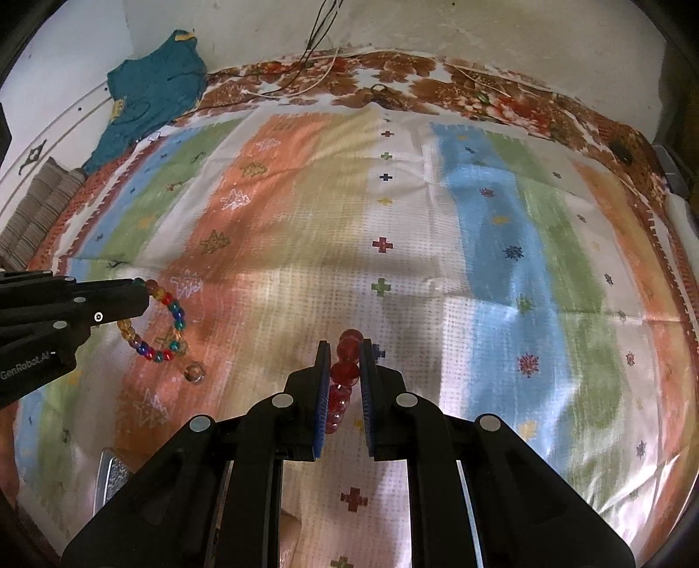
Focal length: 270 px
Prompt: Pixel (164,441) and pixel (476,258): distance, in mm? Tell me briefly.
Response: From pixel (164,441) to pixel (476,258) it is 343 mm.

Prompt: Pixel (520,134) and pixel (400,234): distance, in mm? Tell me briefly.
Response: From pixel (520,134) to pixel (400,234) it is 455 mm.

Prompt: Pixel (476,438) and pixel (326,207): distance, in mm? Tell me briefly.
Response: From pixel (476,438) to pixel (326,207) it is 273 mm.

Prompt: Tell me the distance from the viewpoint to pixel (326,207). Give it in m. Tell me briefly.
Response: From the viewpoint of this photo, pixel (326,207) is 0.293 m away.

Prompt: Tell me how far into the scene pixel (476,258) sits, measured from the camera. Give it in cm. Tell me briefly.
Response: The z-distance from the camera to pixel (476,258) is 24.8 cm.

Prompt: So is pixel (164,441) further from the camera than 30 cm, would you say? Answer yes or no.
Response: No

